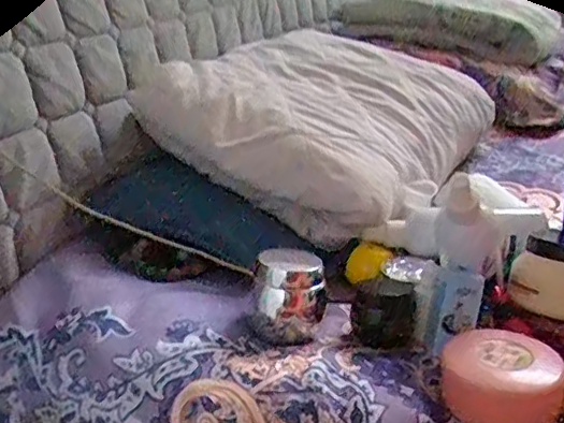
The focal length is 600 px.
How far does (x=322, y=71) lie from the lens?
0.809 metres

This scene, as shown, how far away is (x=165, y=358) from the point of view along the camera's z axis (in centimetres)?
47.9

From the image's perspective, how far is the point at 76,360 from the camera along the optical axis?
0.492 meters

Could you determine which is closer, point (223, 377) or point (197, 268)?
point (223, 377)

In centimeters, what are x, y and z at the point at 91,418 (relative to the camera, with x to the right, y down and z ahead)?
(-14.8, 16.0, 46.9)

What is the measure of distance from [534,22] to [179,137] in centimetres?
105.0

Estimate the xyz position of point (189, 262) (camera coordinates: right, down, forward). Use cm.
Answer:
(-9.1, 5.1, 59.8)

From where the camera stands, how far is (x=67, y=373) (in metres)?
0.492

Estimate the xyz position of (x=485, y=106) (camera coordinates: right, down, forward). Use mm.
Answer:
(300, -155, 892)

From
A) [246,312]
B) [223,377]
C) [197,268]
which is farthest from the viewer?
[197,268]

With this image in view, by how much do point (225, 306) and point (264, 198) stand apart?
0.153 meters

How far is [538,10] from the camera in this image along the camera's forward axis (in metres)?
1.364

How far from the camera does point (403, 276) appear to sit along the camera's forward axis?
0.554m

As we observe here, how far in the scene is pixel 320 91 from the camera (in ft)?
2.479

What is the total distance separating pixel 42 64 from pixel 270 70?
295 mm

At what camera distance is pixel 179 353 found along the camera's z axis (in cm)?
48.0

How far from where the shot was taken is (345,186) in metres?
0.610

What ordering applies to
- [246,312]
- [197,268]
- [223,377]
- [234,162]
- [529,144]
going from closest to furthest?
[223,377] < [246,312] < [197,268] < [234,162] < [529,144]

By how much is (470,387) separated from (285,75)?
1.592ft

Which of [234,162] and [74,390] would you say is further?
[234,162]

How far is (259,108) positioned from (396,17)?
90.2 centimetres

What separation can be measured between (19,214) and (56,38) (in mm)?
191

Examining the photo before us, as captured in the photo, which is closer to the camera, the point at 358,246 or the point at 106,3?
the point at 358,246
